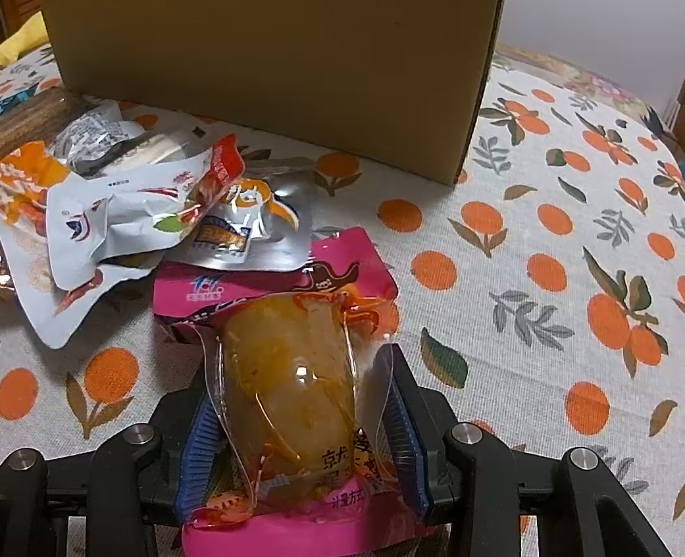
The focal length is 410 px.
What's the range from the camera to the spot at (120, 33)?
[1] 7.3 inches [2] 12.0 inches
[1] 7.3 inches
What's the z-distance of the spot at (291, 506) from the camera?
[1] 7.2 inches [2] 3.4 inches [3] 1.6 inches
[2] 3.4 inches
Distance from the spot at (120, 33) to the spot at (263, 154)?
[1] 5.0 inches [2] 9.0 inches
[1] 5.0 inches
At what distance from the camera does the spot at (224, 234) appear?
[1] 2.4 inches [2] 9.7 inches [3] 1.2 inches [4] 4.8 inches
[4] 4.8 inches
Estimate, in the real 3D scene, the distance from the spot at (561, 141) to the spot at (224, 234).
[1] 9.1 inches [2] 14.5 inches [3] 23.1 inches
[1] 9.1 inches
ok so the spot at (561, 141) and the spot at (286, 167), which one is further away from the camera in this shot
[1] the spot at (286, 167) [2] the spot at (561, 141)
[2] the spot at (561, 141)
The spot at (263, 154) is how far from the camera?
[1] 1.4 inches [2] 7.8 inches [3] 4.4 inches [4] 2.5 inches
[2] 7.8 inches
